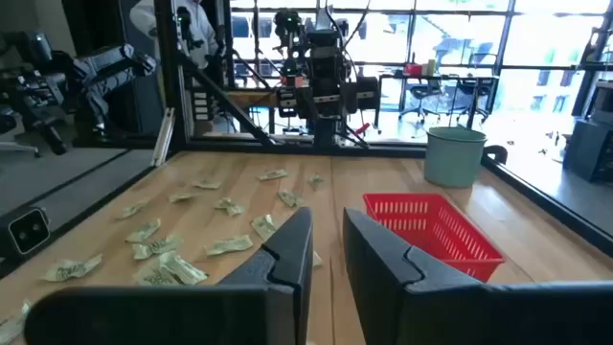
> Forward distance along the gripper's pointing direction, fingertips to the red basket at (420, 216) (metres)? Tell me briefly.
0.290 meters along the approach axis.
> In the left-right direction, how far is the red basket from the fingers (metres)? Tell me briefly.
Close to 0.149 meters right.
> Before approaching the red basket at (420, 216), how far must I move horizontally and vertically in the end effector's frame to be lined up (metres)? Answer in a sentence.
Go 0.149 meters right and 0.156 meters down.
